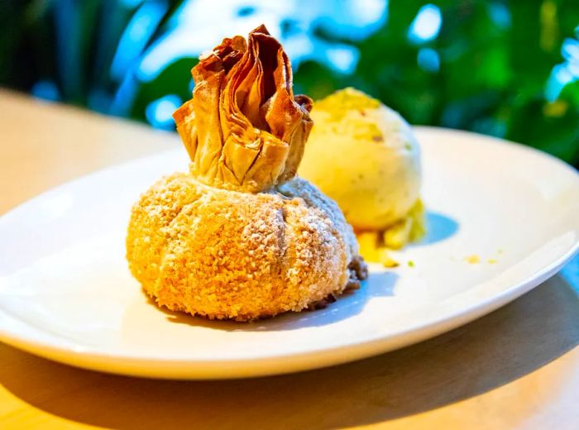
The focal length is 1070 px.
(1) length the dessert seen at 243,199 please
No need to be exact.
Solution: 10 cm
(2) Please determine how far apart the scoop of ice cream seen at 363,159 and the dessert seen at 243,199 are. No need to be exact.
Solution: 10 cm
(3) Width of the dessert seen at 243,199 greater than 13 cm? (yes/no)
Solution: no
(4) In this image, is the pastry crown narrower than 8 cm? (yes/no)
Solution: yes
(5) distance from camera to the scoop of ice cream? No need to be exact.
Solution: 44 cm
(6) What's the depth of the pastry crown in this frame? No need to be exact.
Solution: 36 cm
(7) Any idea how wide the scoop of ice cream is? No need to be exact.
Solution: 6 cm
(8) distance camera the dessert seen at 243,199
No need to be exact.
Solution: 36 cm
